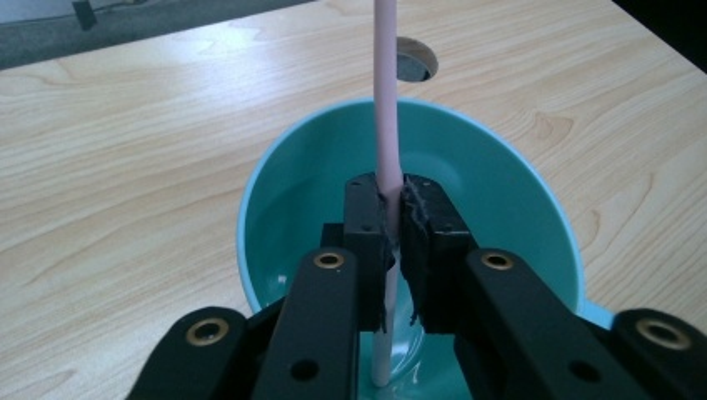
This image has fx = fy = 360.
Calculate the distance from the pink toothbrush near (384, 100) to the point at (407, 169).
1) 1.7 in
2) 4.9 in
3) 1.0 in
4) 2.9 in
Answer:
1)
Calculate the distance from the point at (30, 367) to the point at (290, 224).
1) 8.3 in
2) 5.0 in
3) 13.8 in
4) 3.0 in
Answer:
2)
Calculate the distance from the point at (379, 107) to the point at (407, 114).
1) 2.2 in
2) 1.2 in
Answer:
2)
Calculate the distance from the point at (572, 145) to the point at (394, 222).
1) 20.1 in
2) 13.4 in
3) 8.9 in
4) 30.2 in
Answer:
3)
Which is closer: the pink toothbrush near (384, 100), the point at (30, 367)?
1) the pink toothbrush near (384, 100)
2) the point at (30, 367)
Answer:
1)
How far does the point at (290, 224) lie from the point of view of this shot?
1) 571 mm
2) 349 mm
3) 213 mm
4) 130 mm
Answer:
4)
